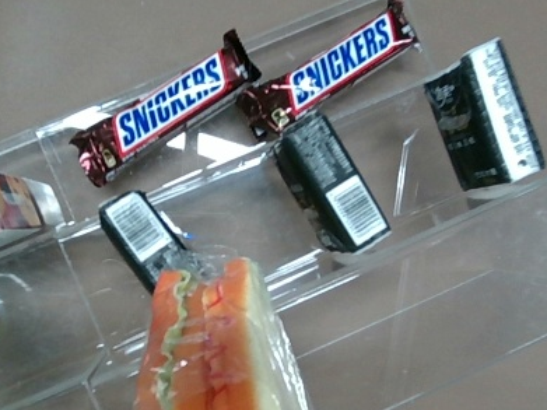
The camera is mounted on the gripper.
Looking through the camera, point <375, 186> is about 16.7 inches away.
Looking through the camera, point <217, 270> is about 9.7 inches away.
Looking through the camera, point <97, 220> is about 15.6 inches away.
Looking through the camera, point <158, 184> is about 15.9 inches away.
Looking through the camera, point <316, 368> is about 16.0 inches away.
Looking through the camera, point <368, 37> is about 15.3 inches away.
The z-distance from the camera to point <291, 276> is 16.3 inches.
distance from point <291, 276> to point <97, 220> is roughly 6.0 inches
